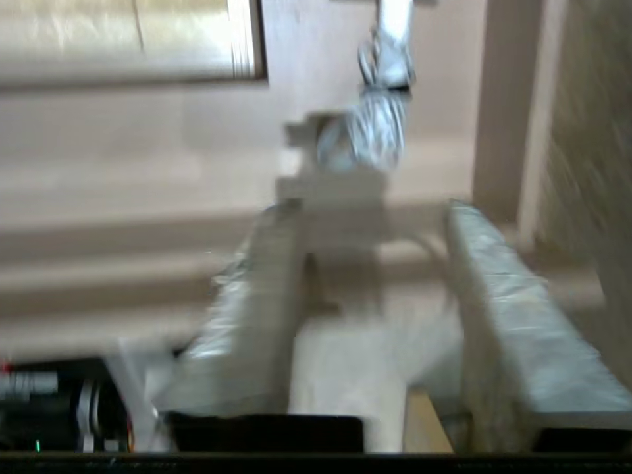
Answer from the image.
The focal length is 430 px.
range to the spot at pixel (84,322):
37.3 cm
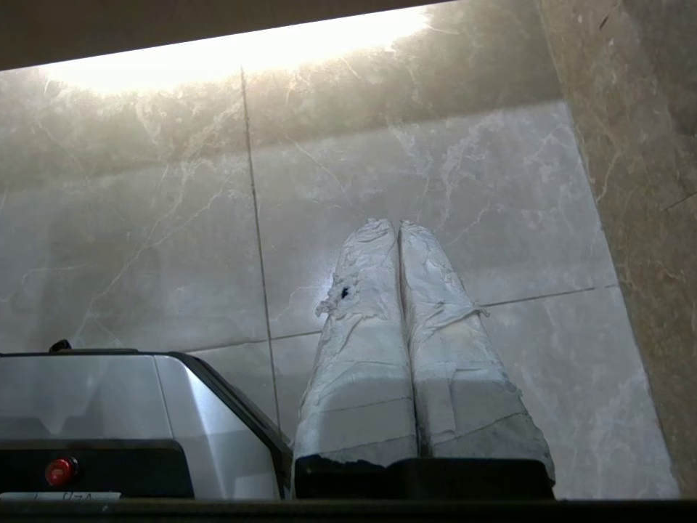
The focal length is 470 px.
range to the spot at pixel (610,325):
72.8 cm
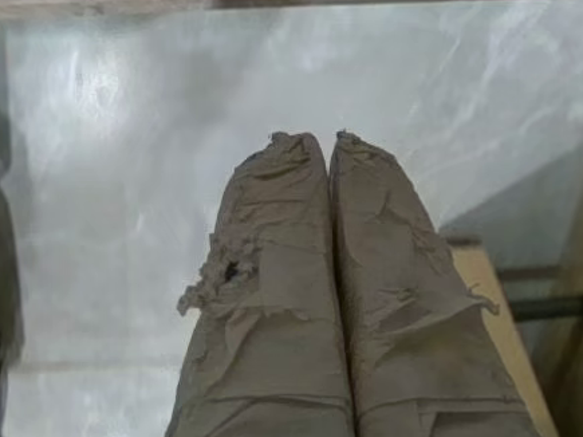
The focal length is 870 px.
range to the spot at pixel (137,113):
67.3 cm
